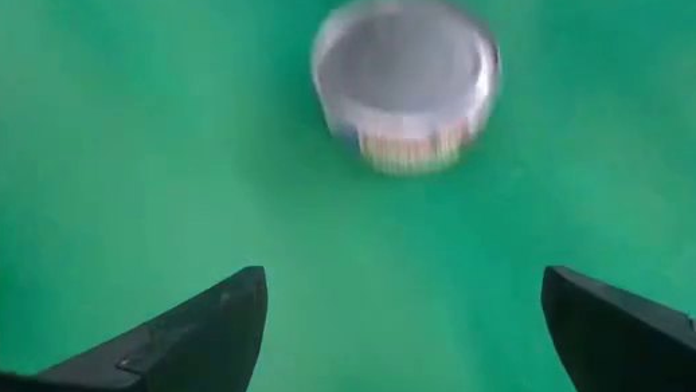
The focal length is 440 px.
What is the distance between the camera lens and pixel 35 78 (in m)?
0.275

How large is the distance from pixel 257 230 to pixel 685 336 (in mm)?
175

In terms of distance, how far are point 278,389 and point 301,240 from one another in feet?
0.215

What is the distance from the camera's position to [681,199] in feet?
0.636

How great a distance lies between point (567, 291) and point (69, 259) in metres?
0.222

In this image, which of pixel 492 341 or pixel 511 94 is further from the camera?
pixel 511 94

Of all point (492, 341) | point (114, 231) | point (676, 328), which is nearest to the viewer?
point (676, 328)

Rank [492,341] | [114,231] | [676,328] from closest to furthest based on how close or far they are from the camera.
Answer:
[676,328]
[492,341]
[114,231]

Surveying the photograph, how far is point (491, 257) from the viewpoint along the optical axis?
0.632ft

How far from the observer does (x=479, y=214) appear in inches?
7.97

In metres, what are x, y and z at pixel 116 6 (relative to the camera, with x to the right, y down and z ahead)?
(-0.154, -0.126, 0.298)

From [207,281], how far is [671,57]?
0.266 meters

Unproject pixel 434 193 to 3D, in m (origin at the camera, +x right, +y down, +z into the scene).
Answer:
(0.042, -0.001, 0.210)

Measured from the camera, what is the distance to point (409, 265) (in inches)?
7.68

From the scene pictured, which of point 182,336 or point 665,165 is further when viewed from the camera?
point 665,165

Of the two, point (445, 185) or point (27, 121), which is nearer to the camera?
point (445, 185)

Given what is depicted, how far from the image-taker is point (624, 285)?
180mm

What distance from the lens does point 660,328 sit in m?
0.068

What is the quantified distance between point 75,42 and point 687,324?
33.8cm

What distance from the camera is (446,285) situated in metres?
0.189

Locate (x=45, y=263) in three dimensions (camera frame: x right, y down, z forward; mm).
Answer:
(-148, 33, 216)

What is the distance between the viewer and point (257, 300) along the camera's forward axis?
0.099 metres

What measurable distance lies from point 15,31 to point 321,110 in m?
0.223
